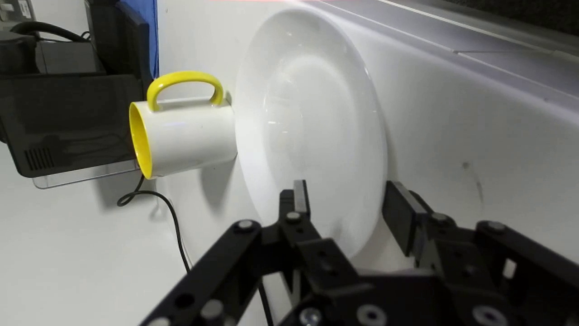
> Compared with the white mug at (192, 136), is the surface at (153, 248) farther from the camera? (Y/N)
Y
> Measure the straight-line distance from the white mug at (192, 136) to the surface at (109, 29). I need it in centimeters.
48.5
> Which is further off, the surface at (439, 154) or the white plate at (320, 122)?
white plate at (320, 122)
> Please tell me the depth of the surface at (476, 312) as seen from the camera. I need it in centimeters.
7.0
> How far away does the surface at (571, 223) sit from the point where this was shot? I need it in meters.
0.126
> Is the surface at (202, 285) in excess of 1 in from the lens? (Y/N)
Y
